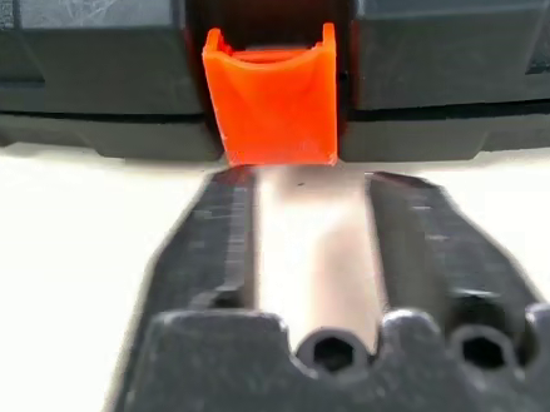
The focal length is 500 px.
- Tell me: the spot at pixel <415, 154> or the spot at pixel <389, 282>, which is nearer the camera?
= spot at pixel <389, 282>
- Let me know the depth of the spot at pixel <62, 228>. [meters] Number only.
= 0.141
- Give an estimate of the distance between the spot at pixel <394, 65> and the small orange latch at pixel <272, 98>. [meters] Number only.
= 0.026
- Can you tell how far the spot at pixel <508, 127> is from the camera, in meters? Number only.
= 0.117
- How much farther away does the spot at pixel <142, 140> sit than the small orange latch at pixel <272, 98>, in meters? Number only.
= 0.034
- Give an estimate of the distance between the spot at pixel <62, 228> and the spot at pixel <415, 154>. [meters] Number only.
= 0.099
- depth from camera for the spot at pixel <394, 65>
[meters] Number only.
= 0.100
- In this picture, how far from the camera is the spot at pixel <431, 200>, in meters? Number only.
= 0.082
